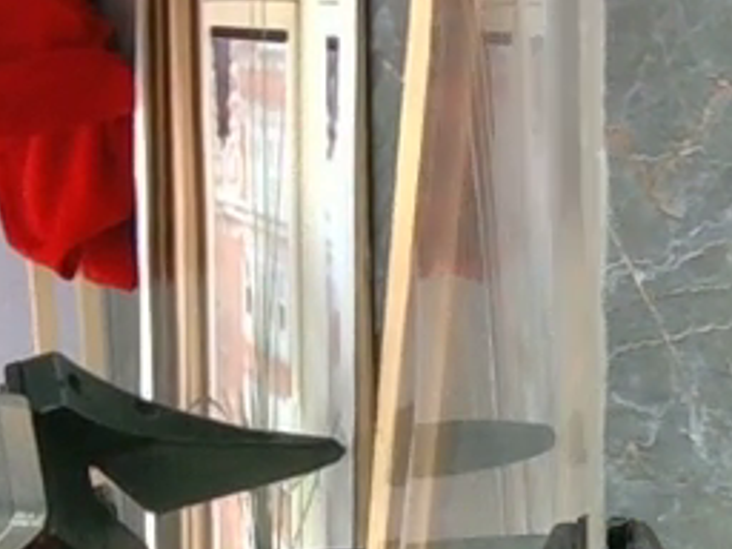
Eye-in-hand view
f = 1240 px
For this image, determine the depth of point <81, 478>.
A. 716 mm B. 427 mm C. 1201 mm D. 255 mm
B.
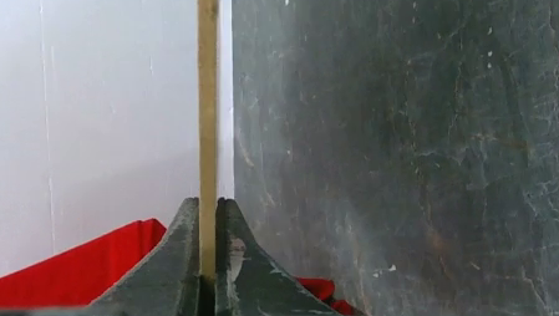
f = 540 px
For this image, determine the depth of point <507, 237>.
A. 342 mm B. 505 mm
A.
